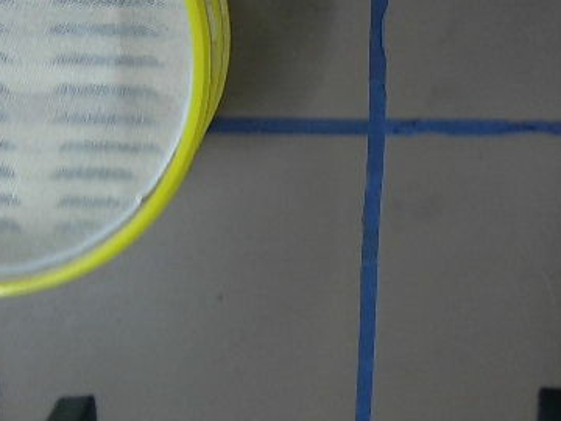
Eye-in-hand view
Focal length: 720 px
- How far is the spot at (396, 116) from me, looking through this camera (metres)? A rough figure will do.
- That's 0.43 metres.
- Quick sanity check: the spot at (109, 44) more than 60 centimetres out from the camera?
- No
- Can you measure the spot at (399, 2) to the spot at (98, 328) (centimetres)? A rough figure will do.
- The distance is about 27 centimetres.
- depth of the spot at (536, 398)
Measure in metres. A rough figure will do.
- The spot at (536, 398) sits about 0.48 metres away.
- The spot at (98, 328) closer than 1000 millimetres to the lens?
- Yes
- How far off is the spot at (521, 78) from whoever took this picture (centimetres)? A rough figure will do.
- I'd say 42 centimetres.
